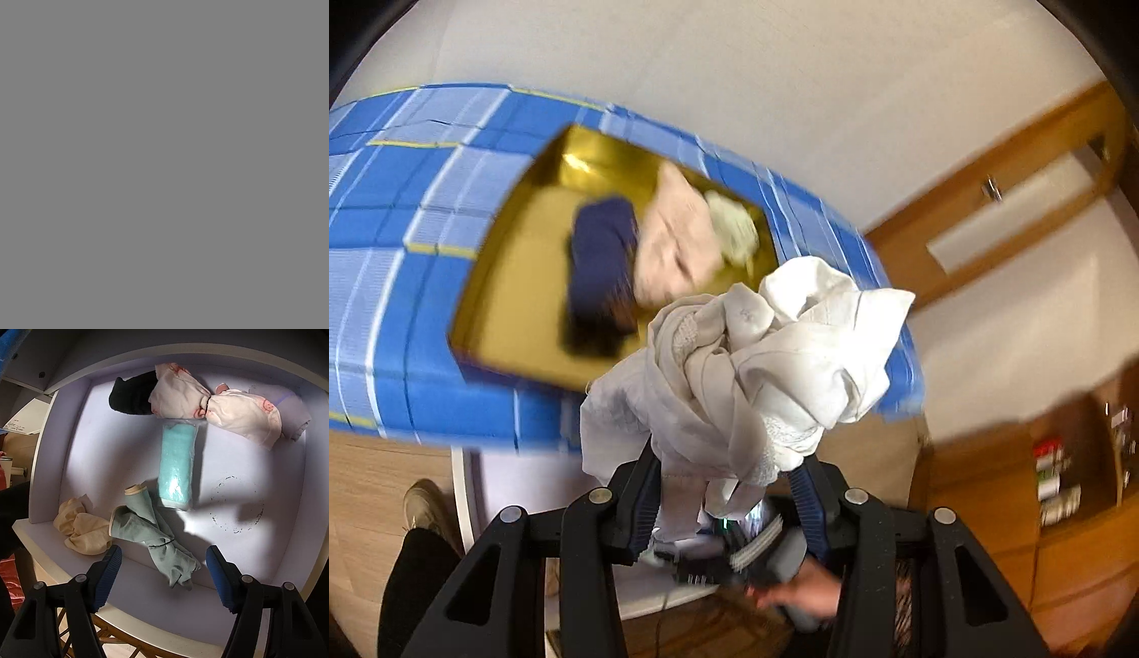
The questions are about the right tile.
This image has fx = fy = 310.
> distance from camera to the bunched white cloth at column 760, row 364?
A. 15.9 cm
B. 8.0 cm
B.
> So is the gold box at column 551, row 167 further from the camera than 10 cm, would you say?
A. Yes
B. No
A.
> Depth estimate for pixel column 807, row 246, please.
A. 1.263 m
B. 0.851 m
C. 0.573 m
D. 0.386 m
C.
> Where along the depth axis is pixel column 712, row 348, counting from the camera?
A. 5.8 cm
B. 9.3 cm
B.
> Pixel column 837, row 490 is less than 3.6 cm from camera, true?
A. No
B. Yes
A.
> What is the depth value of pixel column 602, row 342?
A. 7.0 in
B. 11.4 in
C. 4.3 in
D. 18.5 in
B.
